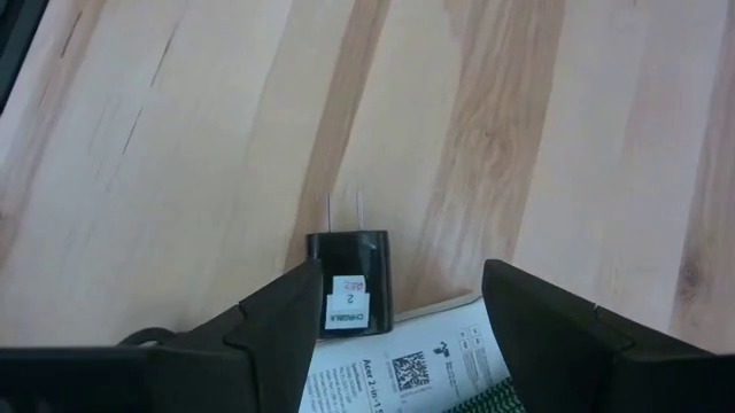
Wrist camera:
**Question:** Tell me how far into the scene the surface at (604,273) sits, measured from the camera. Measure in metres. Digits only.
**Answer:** 0.180

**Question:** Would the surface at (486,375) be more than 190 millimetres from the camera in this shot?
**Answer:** No.

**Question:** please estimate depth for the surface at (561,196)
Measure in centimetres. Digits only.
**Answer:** 18.1

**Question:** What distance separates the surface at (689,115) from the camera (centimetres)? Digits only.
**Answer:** 19.4

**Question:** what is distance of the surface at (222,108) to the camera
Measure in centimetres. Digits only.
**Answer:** 16.5

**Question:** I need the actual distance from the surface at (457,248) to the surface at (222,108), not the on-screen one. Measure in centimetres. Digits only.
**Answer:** 12.4

